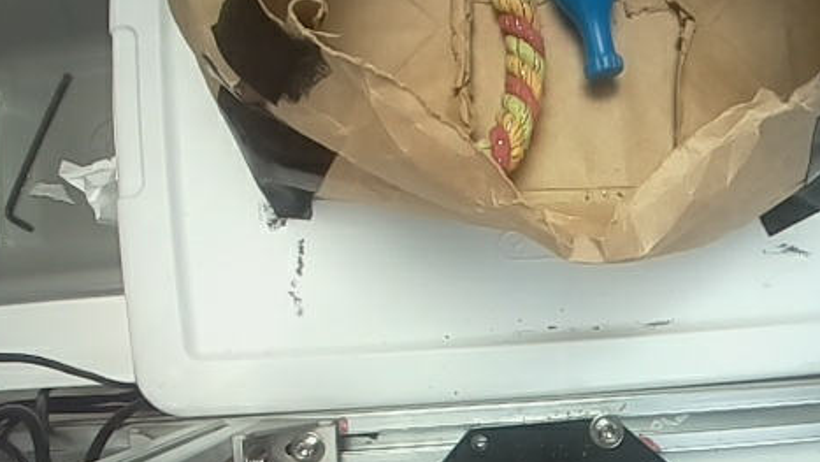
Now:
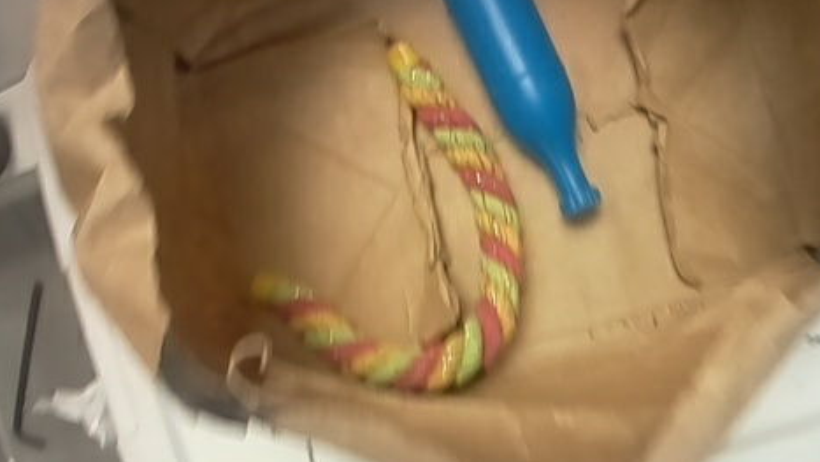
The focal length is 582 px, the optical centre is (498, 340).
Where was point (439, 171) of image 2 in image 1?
[482, 17]
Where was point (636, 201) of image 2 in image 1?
[653, 86]
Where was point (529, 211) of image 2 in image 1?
[555, 73]
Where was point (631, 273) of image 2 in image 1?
[634, 148]
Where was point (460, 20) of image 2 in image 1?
out of view
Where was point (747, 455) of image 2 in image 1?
[705, 337]
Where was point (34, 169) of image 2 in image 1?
out of view
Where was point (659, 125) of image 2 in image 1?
[687, 23]
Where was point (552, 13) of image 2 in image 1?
out of view
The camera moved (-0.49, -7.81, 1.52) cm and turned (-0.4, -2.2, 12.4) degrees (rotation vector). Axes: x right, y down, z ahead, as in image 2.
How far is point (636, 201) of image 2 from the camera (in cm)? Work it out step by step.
Same point in image 1: (653, 86)
Lens distortion: small
Without the rotation = (653, 86) rotated by (0.4, 2.2, -12.4) degrees = (618, 49)
Shift in y = 49 - 201 = -152 px
Pixels from centre = 49 - 340 = -291 px
Depth = (focal length × move down - pixels from centre × move ahead) / shift = (582 × (-7.81) - (-291) × 1.52) / (-152) = (-4545.42 - (-442.32)) / (-152) = -4103.1 / (-152) = 27.0 cm
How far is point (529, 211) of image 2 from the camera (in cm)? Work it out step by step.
Same point in image 1: (555, 73)
Lens distortion: small
Without the rotation = (555, 73) rotated by (0.4, 2.2, -12.4) degrees = (518, 59)
Shift in y = 59 - 211 = -152 px
Pixels from centre = 59 - 340 = -281 px
Depth = (focal length × move down - pixels from centre × move ahead) / shift = (582 × (-7.81) - (-281) × 1.52) / (-152) = (-4545.42 - (-427.12)) / (-152) = -4118.3 / (-152) = 27.1 cm
